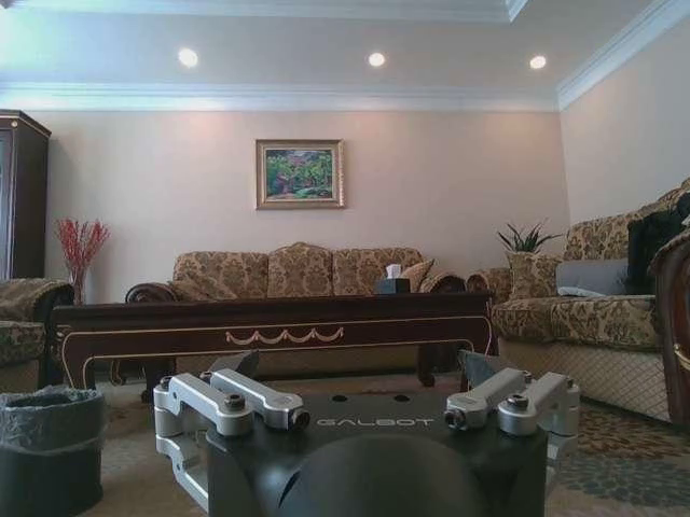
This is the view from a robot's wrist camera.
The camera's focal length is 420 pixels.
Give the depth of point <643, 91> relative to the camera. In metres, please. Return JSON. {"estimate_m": 3.19}
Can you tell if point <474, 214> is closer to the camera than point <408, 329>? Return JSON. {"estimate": false}
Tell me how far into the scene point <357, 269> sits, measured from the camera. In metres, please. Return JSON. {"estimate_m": 3.46}
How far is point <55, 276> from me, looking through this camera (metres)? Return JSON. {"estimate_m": 3.46}
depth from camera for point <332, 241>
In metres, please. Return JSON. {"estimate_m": 3.80}
